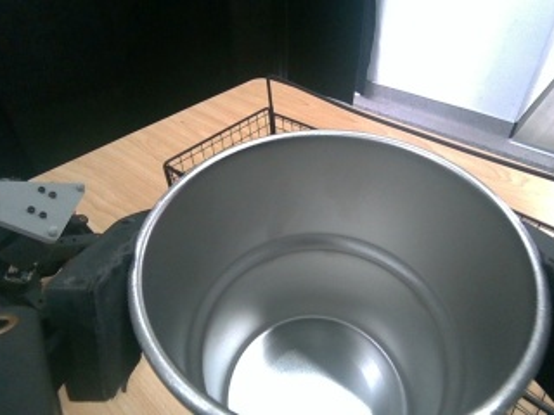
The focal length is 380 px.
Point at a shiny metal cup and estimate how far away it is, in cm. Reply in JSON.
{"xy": [341, 296], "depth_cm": 12.4}
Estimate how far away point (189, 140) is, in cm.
54.0
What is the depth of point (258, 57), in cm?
162.1
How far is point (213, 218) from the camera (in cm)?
9.6
